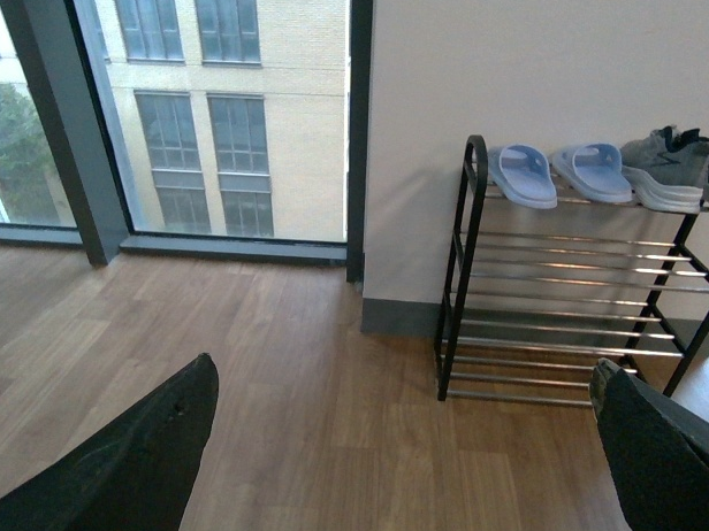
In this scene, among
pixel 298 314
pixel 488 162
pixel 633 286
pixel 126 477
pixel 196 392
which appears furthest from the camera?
pixel 298 314

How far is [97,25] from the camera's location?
1.279 metres

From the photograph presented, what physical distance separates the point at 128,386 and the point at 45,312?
1.395ft

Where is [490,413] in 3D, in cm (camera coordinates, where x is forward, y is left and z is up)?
(93.9, -28.2, -30.5)

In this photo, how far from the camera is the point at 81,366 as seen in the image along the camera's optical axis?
3.446ft

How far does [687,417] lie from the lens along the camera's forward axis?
76 mm

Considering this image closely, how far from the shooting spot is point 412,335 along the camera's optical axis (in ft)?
3.665

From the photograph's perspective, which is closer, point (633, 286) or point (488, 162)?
point (488, 162)

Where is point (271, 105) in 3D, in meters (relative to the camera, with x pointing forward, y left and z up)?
(1.339, 0.241, 0.465)

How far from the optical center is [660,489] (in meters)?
0.077

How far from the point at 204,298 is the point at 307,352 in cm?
37.2

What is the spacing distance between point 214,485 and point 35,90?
1104 millimetres

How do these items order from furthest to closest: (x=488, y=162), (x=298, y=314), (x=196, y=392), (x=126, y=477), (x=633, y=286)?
(x=298, y=314) → (x=633, y=286) → (x=488, y=162) → (x=196, y=392) → (x=126, y=477)

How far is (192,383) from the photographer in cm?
8.7

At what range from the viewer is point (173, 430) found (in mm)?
79

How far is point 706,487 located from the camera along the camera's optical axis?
0.068 meters

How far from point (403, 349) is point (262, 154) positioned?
74.4 centimetres

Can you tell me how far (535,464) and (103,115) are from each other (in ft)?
4.707

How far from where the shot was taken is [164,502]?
7.9cm

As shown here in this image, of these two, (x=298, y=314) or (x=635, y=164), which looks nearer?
(x=635, y=164)

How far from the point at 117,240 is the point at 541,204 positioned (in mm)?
1322

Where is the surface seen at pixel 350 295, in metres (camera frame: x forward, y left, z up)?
(1.290, 0.011, -0.085)

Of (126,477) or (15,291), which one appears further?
(15,291)
